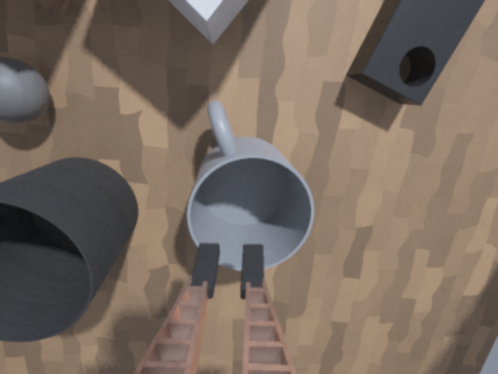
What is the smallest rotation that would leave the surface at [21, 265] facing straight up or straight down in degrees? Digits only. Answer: 89
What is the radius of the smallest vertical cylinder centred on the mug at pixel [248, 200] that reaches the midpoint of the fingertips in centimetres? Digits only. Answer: 1.3
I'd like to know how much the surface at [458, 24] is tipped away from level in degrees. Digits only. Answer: 0
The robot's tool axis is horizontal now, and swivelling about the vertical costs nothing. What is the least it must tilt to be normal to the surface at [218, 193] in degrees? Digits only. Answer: 90
